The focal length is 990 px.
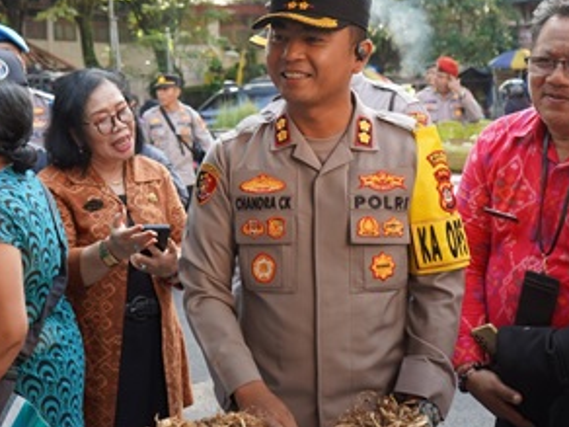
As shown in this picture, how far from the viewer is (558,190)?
292 centimetres

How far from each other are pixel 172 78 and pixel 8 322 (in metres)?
7.79

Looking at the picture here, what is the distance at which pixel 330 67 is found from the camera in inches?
99.8

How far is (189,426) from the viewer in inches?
77.4

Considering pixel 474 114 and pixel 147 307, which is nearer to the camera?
pixel 147 307

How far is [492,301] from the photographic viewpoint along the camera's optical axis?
9.85 ft

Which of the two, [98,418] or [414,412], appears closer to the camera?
[414,412]

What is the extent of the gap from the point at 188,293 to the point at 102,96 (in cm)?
123

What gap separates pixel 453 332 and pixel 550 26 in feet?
3.18

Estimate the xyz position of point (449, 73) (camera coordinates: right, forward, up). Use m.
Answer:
(2.21, 13.27, 1.89)

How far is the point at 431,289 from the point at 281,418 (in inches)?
21.0

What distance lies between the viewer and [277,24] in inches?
101

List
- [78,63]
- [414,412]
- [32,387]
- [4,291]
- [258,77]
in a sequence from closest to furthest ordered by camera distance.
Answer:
[414,412] < [4,291] < [32,387] < [258,77] < [78,63]

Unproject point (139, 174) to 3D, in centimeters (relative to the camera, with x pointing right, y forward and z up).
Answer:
(-55, 373, 15)

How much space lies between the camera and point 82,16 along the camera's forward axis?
23332 mm

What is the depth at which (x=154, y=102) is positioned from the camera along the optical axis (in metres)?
11.6

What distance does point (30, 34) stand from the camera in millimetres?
30071

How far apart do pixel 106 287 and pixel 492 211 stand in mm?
1365

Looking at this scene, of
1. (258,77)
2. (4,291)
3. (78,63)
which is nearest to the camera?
(4,291)

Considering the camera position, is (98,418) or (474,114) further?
(474,114)

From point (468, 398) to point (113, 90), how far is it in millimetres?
3626

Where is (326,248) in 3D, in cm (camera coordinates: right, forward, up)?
(11, 258, -9)

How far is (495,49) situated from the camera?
88.2ft
